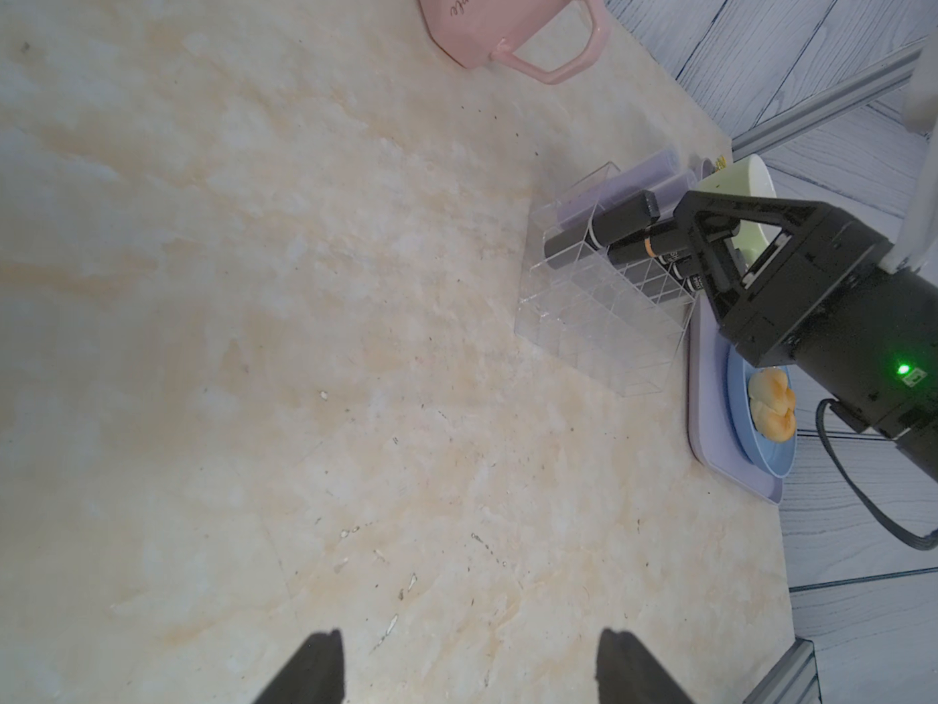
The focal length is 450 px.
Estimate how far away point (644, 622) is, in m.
0.38
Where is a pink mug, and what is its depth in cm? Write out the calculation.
Pixel: (485, 3)
Endpoints: (426, 23), (608, 23)
Size in the image = 608 - 426 = 182 px
Actual size ~ 11.3 cm
Depth = focal length * actual size / size in the image = 450 * 11.3 / 182 = 27.9 cm
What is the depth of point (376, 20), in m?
0.27
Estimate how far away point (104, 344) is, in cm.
16.5
